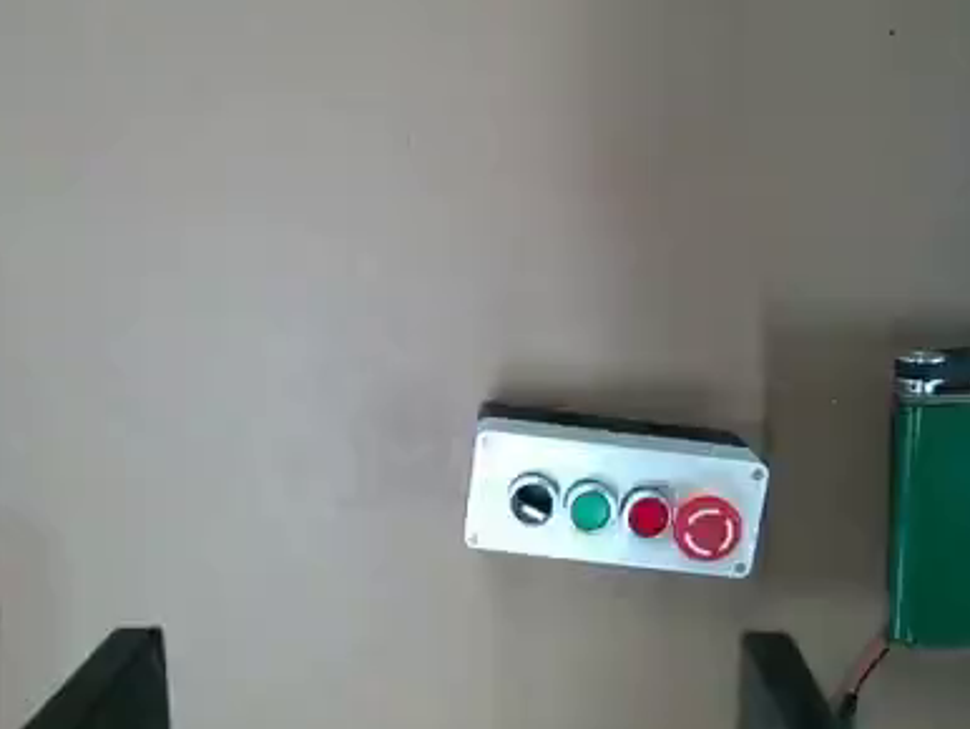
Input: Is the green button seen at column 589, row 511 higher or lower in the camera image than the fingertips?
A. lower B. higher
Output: B
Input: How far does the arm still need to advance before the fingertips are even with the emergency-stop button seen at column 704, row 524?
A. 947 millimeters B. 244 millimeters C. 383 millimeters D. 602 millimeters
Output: C
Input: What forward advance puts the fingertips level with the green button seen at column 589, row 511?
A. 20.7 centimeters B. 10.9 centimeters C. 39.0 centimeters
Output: C
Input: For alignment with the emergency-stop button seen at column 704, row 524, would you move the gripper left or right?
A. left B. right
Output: B
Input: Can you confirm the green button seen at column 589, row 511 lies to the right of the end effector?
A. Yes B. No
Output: A
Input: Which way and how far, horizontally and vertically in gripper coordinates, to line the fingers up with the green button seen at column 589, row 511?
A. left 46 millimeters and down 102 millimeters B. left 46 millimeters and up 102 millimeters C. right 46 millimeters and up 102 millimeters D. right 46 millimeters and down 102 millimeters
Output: D
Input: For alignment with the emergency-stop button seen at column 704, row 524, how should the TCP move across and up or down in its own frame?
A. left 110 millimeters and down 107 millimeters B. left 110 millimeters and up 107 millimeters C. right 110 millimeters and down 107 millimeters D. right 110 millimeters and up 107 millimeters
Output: C
